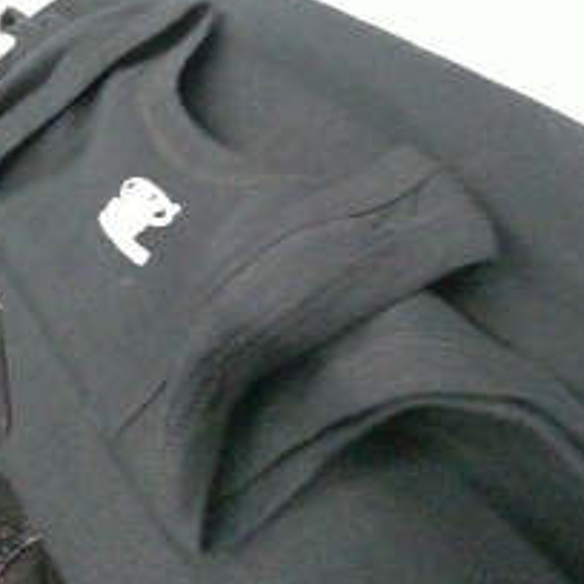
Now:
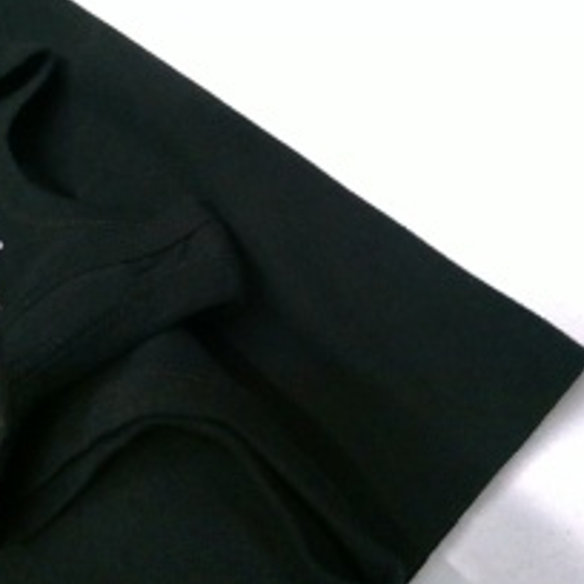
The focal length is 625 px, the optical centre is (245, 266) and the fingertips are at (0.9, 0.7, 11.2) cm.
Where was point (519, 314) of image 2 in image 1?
out of view
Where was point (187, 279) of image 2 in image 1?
[432, 234]
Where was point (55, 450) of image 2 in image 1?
[268, 440]
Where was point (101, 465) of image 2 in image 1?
[335, 454]
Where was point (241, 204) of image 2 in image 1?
[465, 154]
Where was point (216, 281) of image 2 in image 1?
[467, 237]
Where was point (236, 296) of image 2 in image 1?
[493, 253]
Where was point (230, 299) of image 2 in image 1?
[487, 256]
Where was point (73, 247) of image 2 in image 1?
[271, 205]
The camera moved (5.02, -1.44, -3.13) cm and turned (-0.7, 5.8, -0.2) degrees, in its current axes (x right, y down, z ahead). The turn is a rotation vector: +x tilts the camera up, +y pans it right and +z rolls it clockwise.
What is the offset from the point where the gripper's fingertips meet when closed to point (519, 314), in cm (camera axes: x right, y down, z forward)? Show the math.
Same point in image 1: out of view, so can't triangulate
Depth ≈ 18.8 cm
Right of the camera = (x - centre x) × depth / focal length = (519 - 245) × 18.8 / 625 = 8.2 cm
Down from the camera = (y - centre y) × depth / focal length = (314 - 266) × 18.8 / 625 = 1.4 cm
From the fingertips = (right, down, depth) - fingertips = (8.2, 1.4, 18.8) - (0.9, 0.7, 11.2) = (7.3, 0.7, 7.6) cm
Would closing now pinch that exact spot? no
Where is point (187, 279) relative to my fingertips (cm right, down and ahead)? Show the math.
Same point in image 1: (432, 234)
Lens distortion: small
Without the rotation = (432, 234) rotated by (0.7, -5.8, 0.2) degrees = (365, 228)
Shift in x = 365 - 187 = 178 px
Pixels from centre = 365 - 245 = 120 px
Depth = (focal length × move right - pixels from centre × move ahead) / shift = (625 × 5.02 - 120 × (-3.13)) / 178 = (3137.5 - (-375.6)) / 178 = 3513.1 / 178 = 19.7 cm
Right of the camera = (x - centre x) × depth / focal length = (187 - 245) × 19.7 / 625 = -1.8 cm
Down from the camera = (y - centre y) × depth / focal length = (279 - 266) × 19.7 / 625 = 0.4 cm
From the fingertips = (right, down, depth) - fingertips = (-1.8, 0.4, 19.7) - (0.9, 0.7, 11.2) = (-2.7, -0.3, 8.5) cm
Would closing now pinch that exact spot? no
